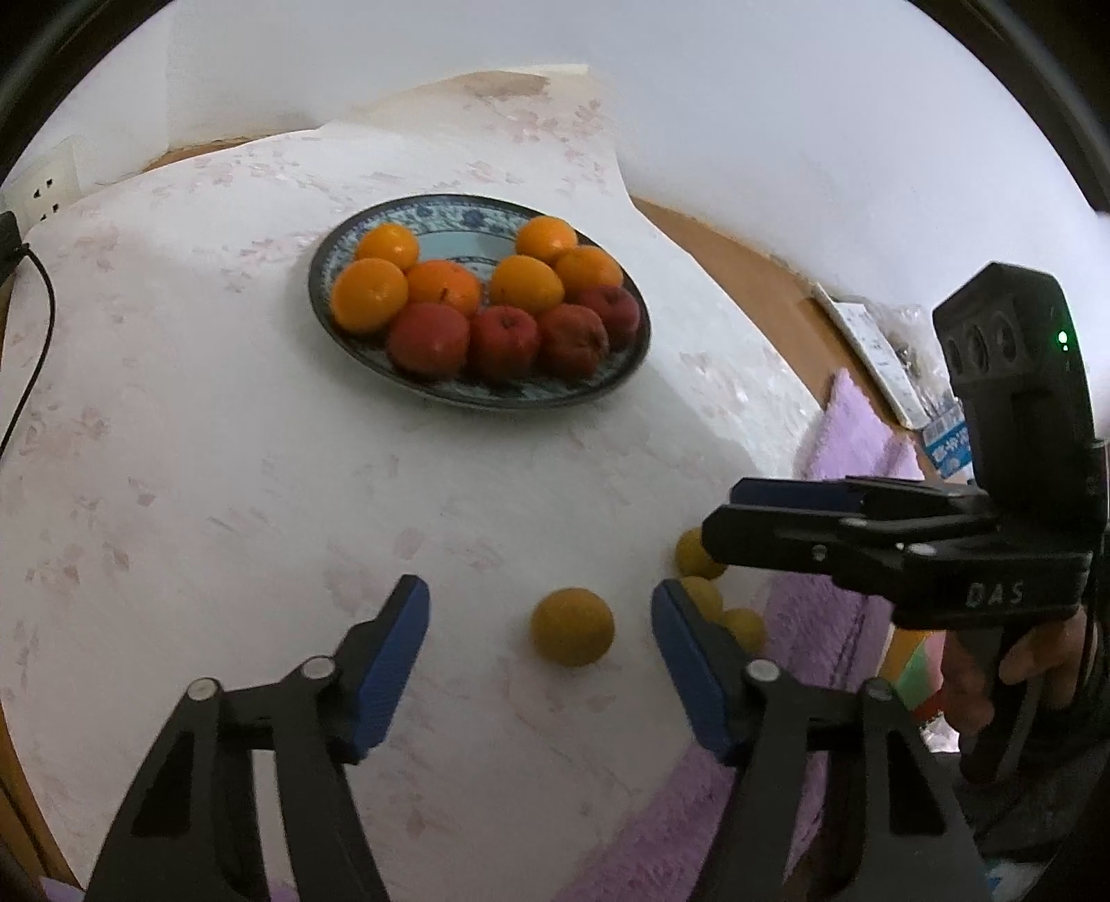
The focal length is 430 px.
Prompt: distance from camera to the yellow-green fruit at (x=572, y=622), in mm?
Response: 124 millimetres

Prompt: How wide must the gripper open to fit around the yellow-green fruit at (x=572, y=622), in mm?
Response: 26 millimetres

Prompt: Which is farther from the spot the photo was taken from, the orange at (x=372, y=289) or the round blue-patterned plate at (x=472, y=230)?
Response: The round blue-patterned plate

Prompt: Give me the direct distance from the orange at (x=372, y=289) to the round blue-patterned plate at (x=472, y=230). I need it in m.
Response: 0.126 metres

